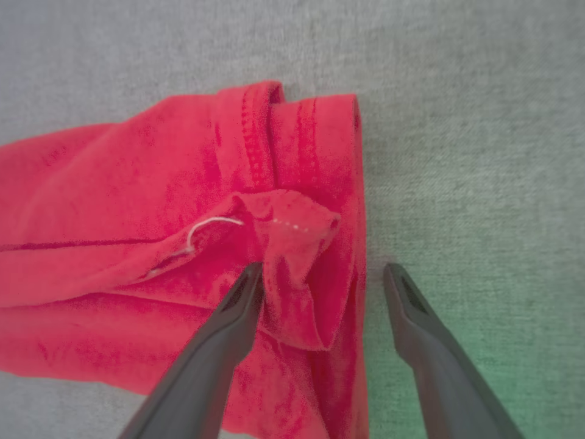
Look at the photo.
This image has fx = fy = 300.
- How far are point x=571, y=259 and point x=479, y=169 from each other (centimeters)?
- Approximately 3.8 cm.
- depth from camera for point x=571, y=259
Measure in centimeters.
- About 8.1 cm.
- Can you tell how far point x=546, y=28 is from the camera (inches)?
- Estimated at 3.4 in.
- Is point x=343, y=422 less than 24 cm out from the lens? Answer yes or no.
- Yes
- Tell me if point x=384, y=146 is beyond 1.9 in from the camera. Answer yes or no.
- Yes
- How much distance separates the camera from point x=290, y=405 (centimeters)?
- Maybe 10.6 cm.
